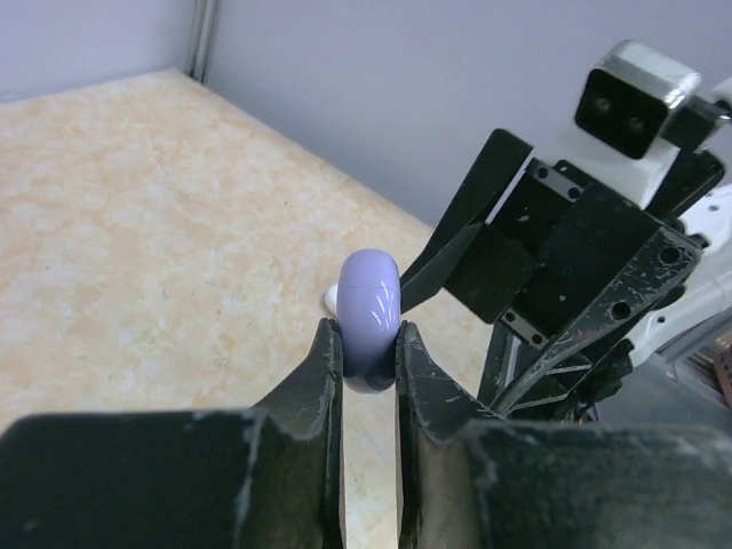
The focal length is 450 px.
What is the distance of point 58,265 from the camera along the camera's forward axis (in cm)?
43.6

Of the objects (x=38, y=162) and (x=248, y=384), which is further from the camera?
(x=38, y=162)

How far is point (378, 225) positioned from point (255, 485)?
0.688 m

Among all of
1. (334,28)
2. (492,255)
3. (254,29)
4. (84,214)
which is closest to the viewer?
(492,255)

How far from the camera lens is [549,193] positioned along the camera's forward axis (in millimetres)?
244

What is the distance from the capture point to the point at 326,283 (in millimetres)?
580

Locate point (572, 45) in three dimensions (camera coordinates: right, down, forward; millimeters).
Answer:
(282, -324, 622)

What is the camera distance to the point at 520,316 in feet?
0.857

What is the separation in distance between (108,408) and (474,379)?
0.404m

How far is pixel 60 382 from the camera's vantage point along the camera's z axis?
364 mm

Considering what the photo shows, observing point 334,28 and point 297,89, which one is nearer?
point 334,28

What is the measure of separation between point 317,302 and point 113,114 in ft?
1.356

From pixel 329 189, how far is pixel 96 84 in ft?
1.274

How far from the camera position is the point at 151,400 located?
1.260 ft

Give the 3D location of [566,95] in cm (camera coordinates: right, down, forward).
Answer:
(28.9, -26.6, 65.7)

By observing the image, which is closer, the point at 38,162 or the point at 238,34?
the point at 38,162

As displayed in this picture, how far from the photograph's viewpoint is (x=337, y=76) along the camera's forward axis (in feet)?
2.517

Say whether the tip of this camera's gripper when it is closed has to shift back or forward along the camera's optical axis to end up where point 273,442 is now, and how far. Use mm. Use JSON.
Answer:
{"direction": "back", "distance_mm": 107}

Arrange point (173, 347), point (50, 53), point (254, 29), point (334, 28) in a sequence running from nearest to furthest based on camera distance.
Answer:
point (173, 347)
point (50, 53)
point (334, 28)
point (254, 29)

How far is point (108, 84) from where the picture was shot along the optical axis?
0.684 meters

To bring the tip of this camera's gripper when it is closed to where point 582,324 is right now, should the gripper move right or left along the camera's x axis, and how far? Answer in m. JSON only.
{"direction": "right", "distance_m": 0.095}

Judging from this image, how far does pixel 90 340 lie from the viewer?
15.70 inches

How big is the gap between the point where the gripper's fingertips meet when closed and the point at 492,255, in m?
0.133

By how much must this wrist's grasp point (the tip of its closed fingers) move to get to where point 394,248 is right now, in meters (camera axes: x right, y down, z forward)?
(0.033, -0.060, 0.547)

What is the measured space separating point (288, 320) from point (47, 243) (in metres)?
0.257

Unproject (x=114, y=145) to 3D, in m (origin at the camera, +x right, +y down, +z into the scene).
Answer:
(-0.344, -0.173, 0.593)

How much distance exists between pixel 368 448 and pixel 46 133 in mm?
548
